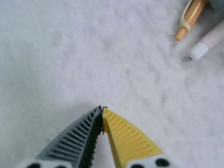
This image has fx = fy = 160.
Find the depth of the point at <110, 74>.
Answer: 180 millimetres.
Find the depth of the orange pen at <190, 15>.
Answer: 166 millimetres.
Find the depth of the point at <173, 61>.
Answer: 171 millimetres.
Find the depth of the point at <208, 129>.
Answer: 155 millimetres.
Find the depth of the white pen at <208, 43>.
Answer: 158 millimetres.
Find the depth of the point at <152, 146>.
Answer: 91 millimetres.
